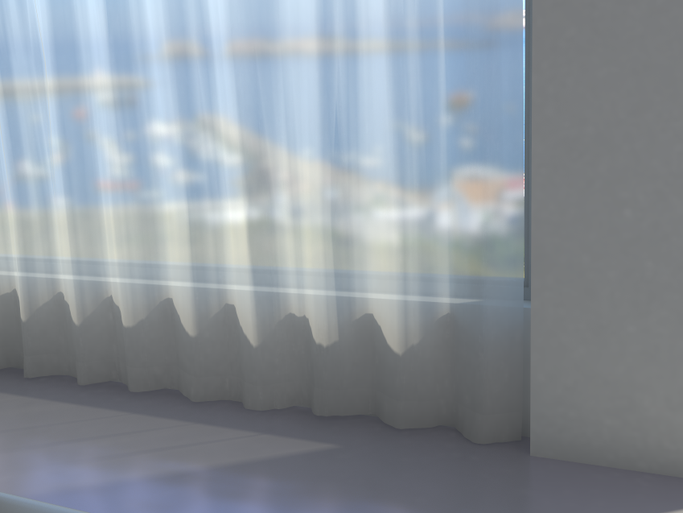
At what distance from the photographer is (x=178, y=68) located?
290 cm

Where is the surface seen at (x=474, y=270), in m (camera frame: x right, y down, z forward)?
(0.47, 0.05, 2.54)

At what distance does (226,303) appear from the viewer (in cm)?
308

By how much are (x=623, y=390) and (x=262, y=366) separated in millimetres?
1406

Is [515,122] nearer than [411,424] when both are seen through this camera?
Yes

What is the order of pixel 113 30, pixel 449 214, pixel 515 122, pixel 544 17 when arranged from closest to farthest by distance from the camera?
pixel 544 17 < pixel 515 122 < pixel 449 214 < pixel 113 30

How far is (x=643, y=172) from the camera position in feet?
7.24

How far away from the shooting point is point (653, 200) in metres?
2.21

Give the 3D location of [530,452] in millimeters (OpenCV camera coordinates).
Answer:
(670, 693, 2521)

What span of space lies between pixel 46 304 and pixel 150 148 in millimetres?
1010

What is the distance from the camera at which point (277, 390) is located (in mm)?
3000

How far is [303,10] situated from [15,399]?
2184 mm

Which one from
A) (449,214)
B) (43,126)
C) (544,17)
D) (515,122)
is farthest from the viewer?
(43,126)

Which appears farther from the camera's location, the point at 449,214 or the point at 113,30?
the point at 113,30

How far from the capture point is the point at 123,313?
3.24 m

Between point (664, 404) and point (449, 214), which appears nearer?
point (664, 404)

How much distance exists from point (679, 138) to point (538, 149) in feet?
1.36

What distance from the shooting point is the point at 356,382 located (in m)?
2.87

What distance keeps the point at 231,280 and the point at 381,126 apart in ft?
3.15

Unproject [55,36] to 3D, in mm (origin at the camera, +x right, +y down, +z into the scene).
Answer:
(-1242, -955, 3116)

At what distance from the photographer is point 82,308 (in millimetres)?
3345

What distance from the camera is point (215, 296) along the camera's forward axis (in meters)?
3.07

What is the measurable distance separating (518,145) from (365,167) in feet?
1.90
